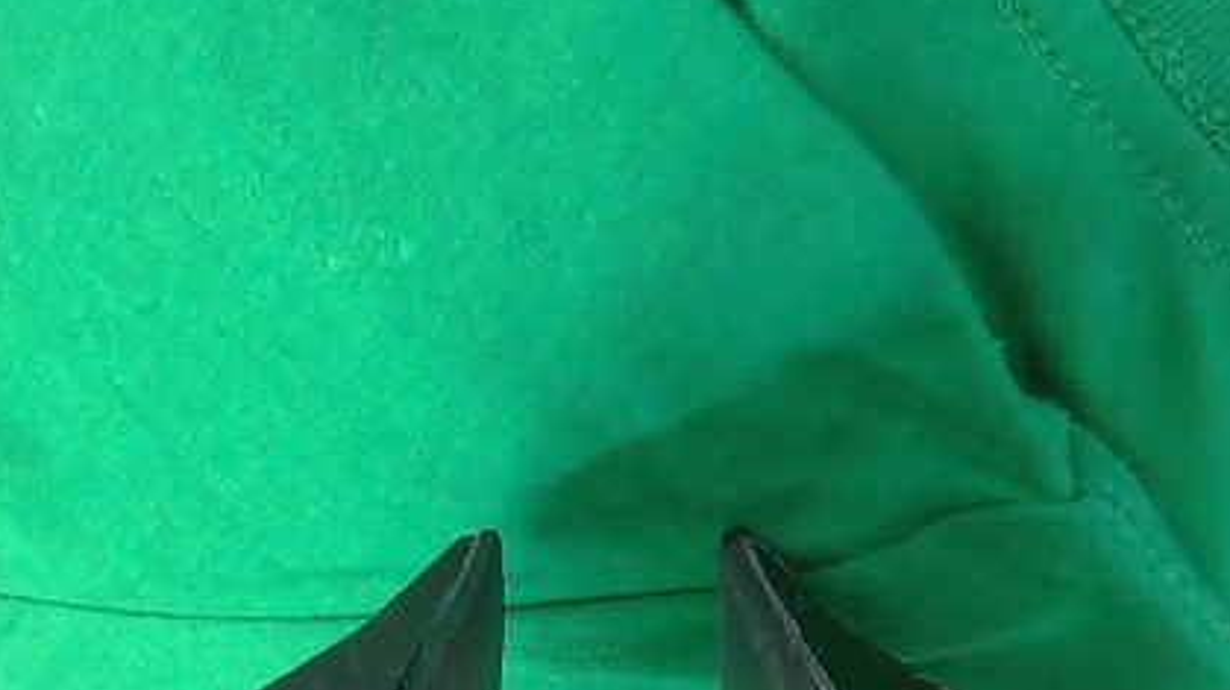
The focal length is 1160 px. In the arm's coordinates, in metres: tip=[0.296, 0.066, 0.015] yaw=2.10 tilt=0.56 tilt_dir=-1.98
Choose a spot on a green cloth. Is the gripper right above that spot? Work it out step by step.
Green cloth: pixel (253, 151)
Where the gripper would land: (621, 547)
Error right in the image ≈ -0.049 m
Error up in the image ≈ 0.049 m
Image right, in the arm's axes = (cos(yaw), sin(yaw)) = (cos(2.10), sin(2.10)) = (-0.505, 0.863)
Image up, in the arm's axes = (-sin(yaw), cos(yaw)) = (-0.863, -0.505)
Move = error right × image right + error up × image up = -0.049 × (-0.505, 0.863) + 0.049 × (-0.863, -0.505) = (-0.018, -0.067) m
Target = tip + move = (0.296, 0.066) + (-0.018, -0.067) = (0.278, -0.001) m
Distance to move = √((-0.018)² + (-0.067)²) = 0.069 m
Lined up (within 0.02 m)? 0.069 ≥ 0.02, so no
